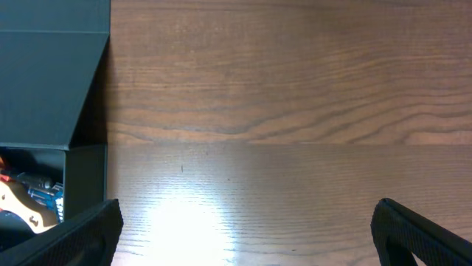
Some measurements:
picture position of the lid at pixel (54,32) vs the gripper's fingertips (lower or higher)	Higher.
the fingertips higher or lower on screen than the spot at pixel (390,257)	Higher.
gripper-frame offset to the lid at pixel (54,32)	27.6 cm to the left; 6.0 cm up; 31.9 cm forward.
